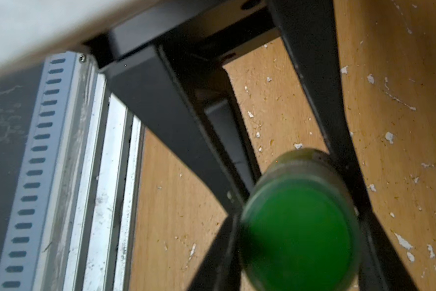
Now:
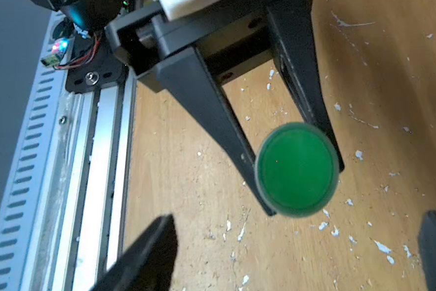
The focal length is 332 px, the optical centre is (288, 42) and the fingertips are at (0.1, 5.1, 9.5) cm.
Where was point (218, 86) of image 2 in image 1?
[195, 95]
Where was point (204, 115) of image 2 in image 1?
[176, 138]
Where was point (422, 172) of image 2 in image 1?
out of view
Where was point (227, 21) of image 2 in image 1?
[209, 6]
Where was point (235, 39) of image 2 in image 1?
[231, 20]
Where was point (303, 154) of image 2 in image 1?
[306, 225]
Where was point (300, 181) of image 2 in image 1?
[303, 265]
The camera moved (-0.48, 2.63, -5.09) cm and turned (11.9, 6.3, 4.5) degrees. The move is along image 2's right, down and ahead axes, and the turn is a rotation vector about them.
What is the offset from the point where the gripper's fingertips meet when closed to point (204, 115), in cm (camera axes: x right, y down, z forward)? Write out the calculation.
Same point in image 1: (176, 138)
Lens distortion: small
Corrected for the turn = (176, 138) rotated by (-11.9, -6.3, -4.5) degrees = (133, 237)
Parallax in y = 237 − 115 = 122 px
Pixels from centre = 237 − 42 = 195 px
Depth = (focal length × move down − pixels from centre × move ahead) / parallax = (332 × 2.63 − 195 × (-5.09)) / 122 = (873.16 − (-992.55)) / 122 = 1865.71 / 122 = 15.3 cm
Right of the camera ≈ -3.9 cm
Down from the camera ≈ 3.1 cm
Offset = (right, down, depth) − fingertips = (-3.9, 3.1, 15.3) − (0.1, 5.1, 9.5) = (-4.0, -2.0, 5.8) cm
If I closed now, would that point be between the fingertips? no
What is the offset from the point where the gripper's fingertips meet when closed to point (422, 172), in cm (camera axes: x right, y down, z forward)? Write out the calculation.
Same point in image 1: out of view, so can't triangulate
Depth by eye ≈ 30.5 cm
Right of the camera ≈ 12.3 cm
Down from the camera ≈ 11.1 cm
Offset = (right, down, depth) − fingertips = (12.3, 11.1, 30.5) − (0.1, 5.1, 9.5) = (12.2, 6.0, 21.0) cm
If I closed now, would that point be between the fingertips? no
